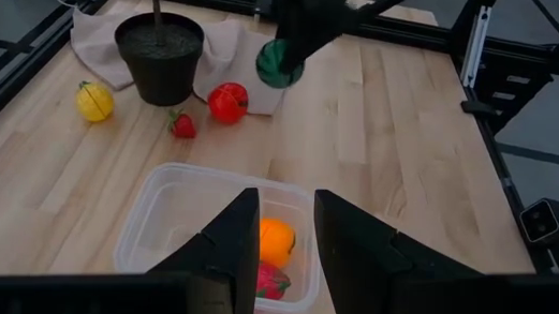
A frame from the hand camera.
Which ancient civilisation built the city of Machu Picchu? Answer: The Inca built Machu Picchu in the fifteenth century.
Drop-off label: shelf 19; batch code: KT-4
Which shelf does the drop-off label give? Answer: Shelf 19
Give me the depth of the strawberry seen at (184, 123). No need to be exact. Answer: ~468mm
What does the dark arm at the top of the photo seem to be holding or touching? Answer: A green striped ball
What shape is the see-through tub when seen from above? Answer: Rectangular with rounded corners
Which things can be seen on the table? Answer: Toy fruit, a plant pot, a cloth and a plastic tub
